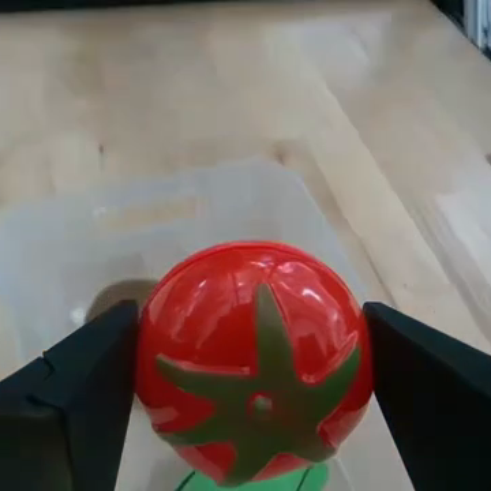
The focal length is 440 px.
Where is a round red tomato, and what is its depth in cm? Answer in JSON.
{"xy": [254, 381], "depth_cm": 8.4}
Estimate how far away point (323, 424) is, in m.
0.09
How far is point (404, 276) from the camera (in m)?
0.28
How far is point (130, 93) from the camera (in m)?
0.36
